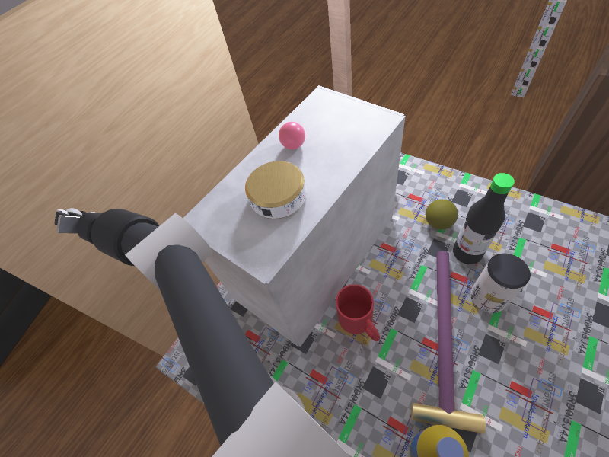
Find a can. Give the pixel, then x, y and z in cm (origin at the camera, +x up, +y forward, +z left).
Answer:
(499,282), at (-9.0, 58.8, -32.3)

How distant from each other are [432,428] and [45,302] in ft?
6.098

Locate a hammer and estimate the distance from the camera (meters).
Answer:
(446, 365), 0.618 meters

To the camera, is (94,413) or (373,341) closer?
(373,341)

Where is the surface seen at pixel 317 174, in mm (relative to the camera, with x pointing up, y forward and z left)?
(83, 542, -20)

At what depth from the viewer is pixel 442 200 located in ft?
2.493

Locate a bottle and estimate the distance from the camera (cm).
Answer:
(483, 222), 62.4 cm

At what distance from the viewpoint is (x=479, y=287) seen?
651 millimetres

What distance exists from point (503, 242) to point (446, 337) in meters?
0.262

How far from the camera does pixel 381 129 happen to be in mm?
577

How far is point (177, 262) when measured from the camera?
373 mm

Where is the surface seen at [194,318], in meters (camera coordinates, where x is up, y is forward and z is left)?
(-0.078, 0.309, 0.095)

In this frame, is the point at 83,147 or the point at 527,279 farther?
the point at 83,147

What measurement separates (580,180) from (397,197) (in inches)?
44.64

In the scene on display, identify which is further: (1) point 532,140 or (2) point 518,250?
(1) point 532,140

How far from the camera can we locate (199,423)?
1.326m

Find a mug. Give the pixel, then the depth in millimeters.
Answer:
[356,307], 718 millimeters

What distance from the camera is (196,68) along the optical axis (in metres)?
0.930

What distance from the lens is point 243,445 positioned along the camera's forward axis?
214 mm

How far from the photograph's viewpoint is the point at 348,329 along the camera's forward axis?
26.73 inches

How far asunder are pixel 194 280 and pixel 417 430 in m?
0.477
